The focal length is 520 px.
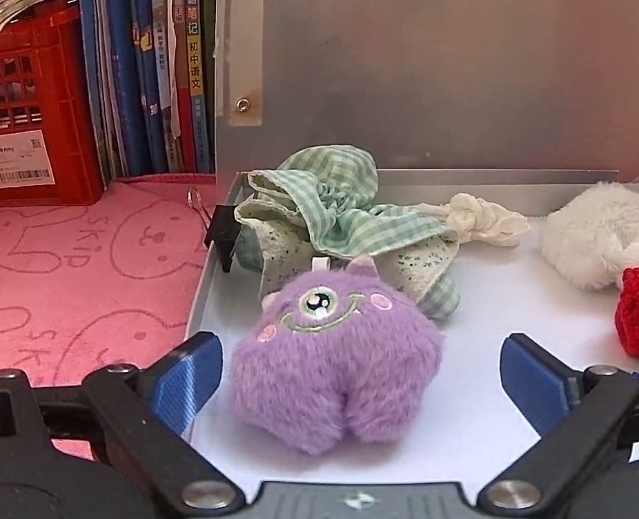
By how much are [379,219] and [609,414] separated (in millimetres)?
167

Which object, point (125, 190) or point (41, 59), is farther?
point (125, 190)

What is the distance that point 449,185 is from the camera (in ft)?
1.01

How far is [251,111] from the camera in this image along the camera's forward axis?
31.2 centimetres

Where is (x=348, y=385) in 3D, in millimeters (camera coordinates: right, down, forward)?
(10, 46, 186)

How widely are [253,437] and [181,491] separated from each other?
0.14 meters

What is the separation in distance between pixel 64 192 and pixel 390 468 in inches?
11.50

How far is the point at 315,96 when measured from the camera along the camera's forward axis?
1.022ft

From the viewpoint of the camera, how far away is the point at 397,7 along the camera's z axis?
29.3 centimetres

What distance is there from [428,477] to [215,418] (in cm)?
8.6

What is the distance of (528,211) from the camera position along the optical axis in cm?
31.5

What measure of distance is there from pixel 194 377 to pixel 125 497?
0.202 feet

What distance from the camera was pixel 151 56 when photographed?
31.1 centimetres

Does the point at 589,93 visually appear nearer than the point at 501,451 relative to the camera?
No

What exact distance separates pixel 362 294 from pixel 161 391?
4.26 inches

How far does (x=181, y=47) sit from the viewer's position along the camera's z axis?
31.3 centimetres

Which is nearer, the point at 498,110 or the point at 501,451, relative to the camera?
the point at 501,451

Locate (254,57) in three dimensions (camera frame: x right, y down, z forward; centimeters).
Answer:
(-4.2, -12.4, 30.2)

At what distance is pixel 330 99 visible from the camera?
312 mm

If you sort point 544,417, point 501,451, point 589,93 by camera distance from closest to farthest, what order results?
point 544,417, point 501,451, point 589,93

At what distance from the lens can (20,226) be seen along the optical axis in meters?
0.32

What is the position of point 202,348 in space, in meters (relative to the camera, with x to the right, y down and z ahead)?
(-0.030, 0.023, 0.128)

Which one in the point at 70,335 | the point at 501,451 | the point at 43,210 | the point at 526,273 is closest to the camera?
the point at 501,451
